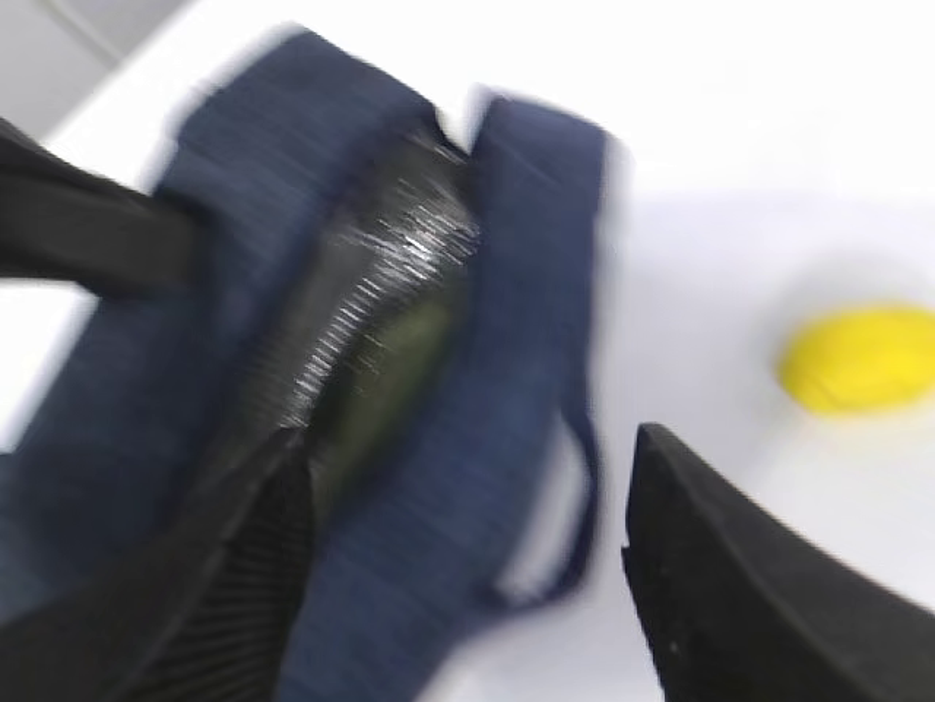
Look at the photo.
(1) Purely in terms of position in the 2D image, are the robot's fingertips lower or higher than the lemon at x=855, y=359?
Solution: lower
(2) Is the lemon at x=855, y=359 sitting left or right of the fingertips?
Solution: right
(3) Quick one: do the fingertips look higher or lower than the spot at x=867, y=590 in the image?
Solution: higher
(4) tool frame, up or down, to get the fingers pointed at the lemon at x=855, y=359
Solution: down
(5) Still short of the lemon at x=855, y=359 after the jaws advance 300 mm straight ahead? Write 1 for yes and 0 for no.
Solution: 0
